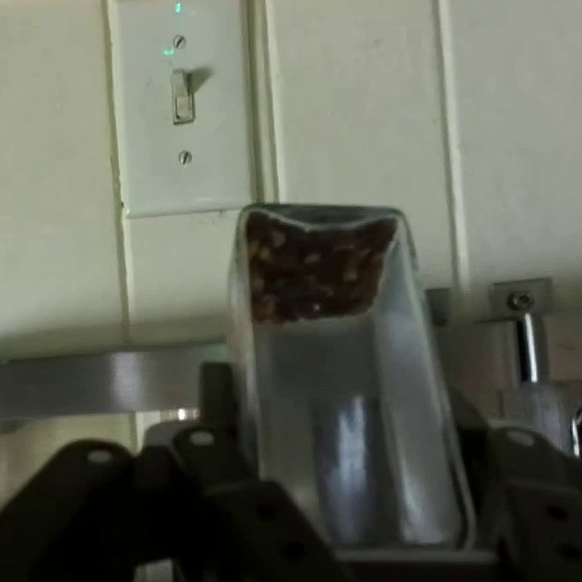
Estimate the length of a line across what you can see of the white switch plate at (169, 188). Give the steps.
Physical size: about 7.0 cm
Opposite edges: (116, 109), (250, 101)
Size in the image = sqrt((250 - 116)^2 + (109 - 101)^2) = 134 px
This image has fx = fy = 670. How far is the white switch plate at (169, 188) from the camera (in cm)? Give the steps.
Depth = focal length * physical size / size in the image = 670 * 7.0 / 134 = 35.0 cm
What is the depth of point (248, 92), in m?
0.341
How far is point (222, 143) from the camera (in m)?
0.342
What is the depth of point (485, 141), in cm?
32.3
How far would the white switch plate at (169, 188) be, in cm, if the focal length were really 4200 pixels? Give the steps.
Depth = focal length * physical size / size in the image = 4200 * 7.0 / 134 = 219.4 cm
